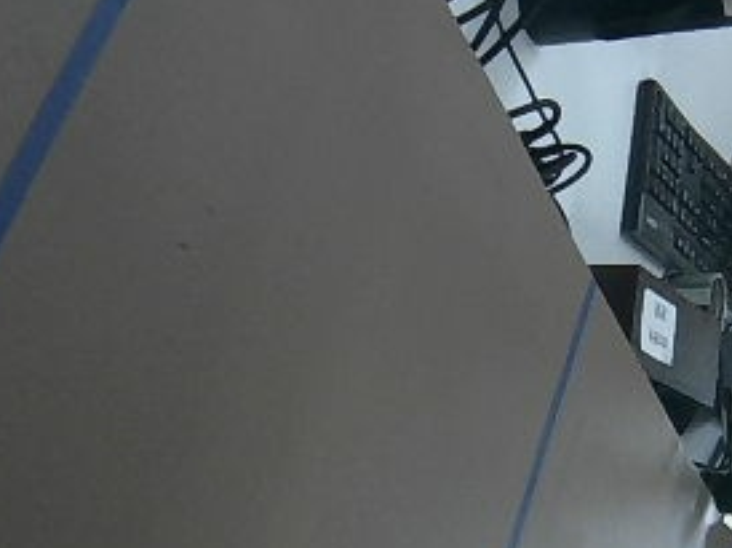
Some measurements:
What's the distance from my viewpoint to point [383, 129]?
Answer: 58.1 cm
What's the distance from my viewpoint to point [524, 263]?
Answer: 70.7 cm
What's the distance from my viewpoint to point [129, 263]?
Answer: 44.2 cm
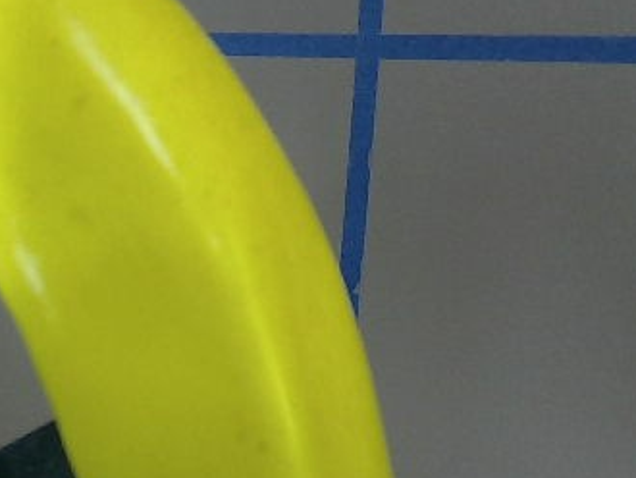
What's the distance from my viewpoint to point [438, 286]?
Answer: 38.3 cm
What's the distance from my viewpoint to point [556, 357]?
Answer: 37.2 cm
What's the distance from my viewpoint to point [584, 407]?
Answer: 37.1 cm
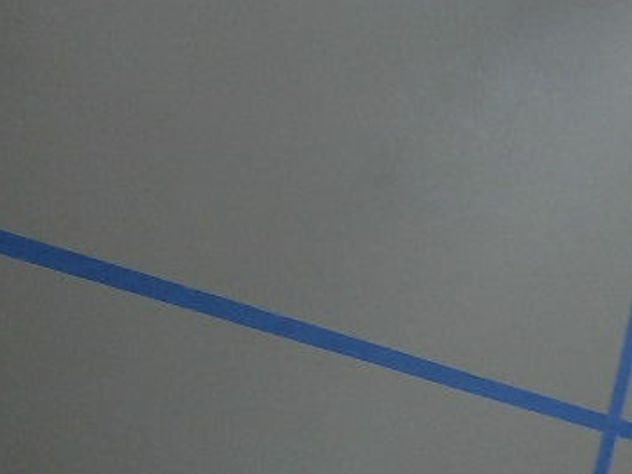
What's the distance from my viewpoint to point [164, 336]?
Answer: 39.2 cm
What's the distance from my viewpoint to point [230, 151]?
Answer: 40.7 cm
What's the distance from my viewpoint to point [15, 352]?
Answer: 37.3 cm
